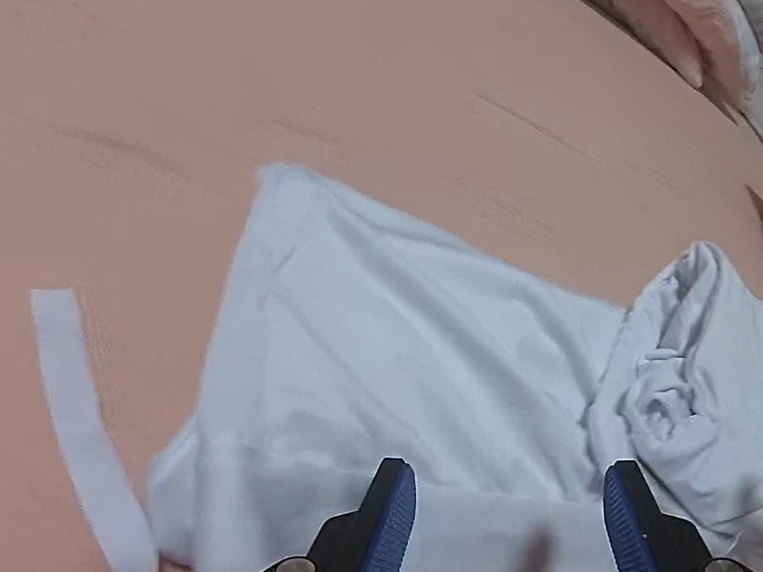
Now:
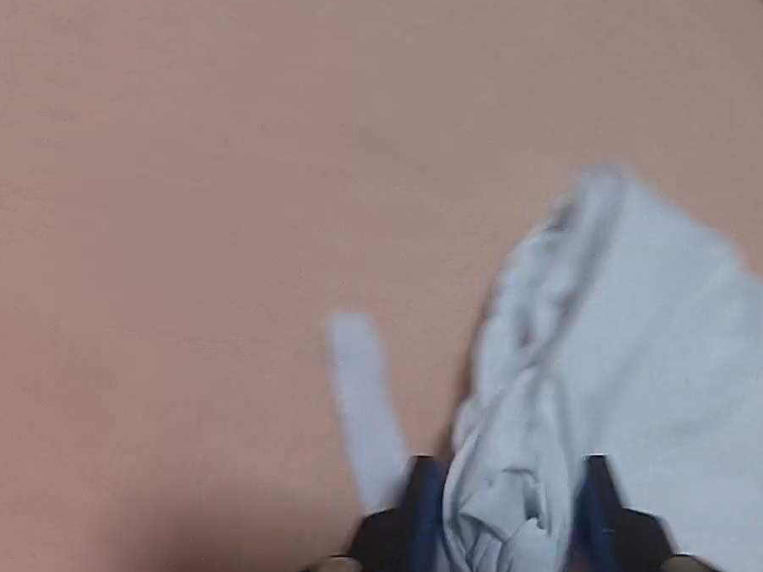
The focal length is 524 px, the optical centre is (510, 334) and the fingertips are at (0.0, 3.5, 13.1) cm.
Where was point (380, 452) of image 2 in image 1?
[78, 419]
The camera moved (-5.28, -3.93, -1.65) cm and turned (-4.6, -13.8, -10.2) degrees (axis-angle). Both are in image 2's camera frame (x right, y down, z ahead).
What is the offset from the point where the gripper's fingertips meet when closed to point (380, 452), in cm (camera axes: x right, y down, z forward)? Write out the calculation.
Same point in image 1: (78, 419)
Lens distortion: large, but it has little effect on this depth
With the camera's turn undone = (78, 419) rotated by (4.6, 13.8, 10.2) degrees = (255, 311)
Parallax in y = 311 - 452 = -141 px
Pixels from centre = 311 - 334 = -23 px
Depth = (focal length * move down - pixels from centre * move ahead) / parallax = (524 * (-3.93) - (-23) * (-1.65)) / (-141) = (-2059.32 - 37.95) / (-141) = -2097.27 / (-141) = 14.9 cm
Right of the camera: about -3.9 cm
Down from the camera: about 3.5 cm
Offset = (right, down, depth) - fingertips = (-3.9, 3.5, 14.9) - (0.0, 3.5, 13.1) = (-3.9, 0.0, 1.8) cm
Between the fingers? no
